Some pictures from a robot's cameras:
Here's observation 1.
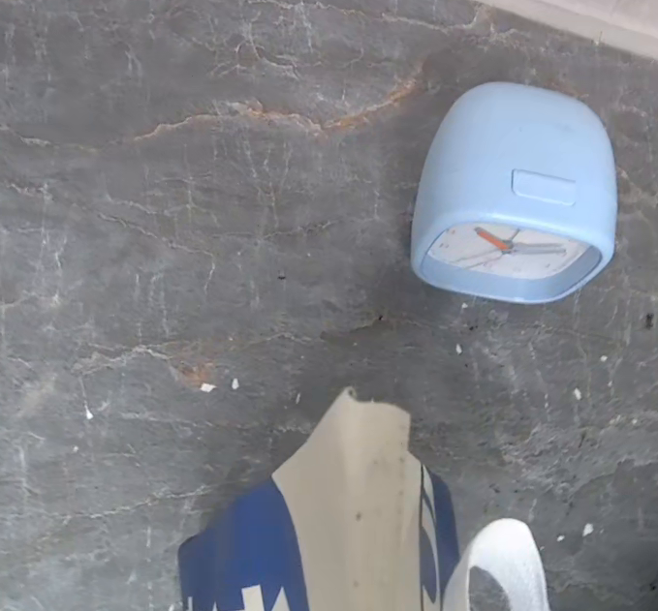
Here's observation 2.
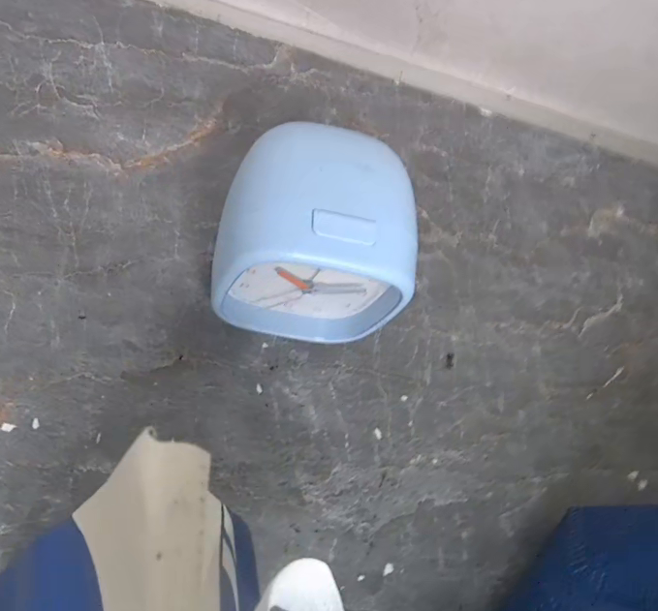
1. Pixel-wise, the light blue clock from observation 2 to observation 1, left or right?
Right
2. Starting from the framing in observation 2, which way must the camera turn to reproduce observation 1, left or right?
Left
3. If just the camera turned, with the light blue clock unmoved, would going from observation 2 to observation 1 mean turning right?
No
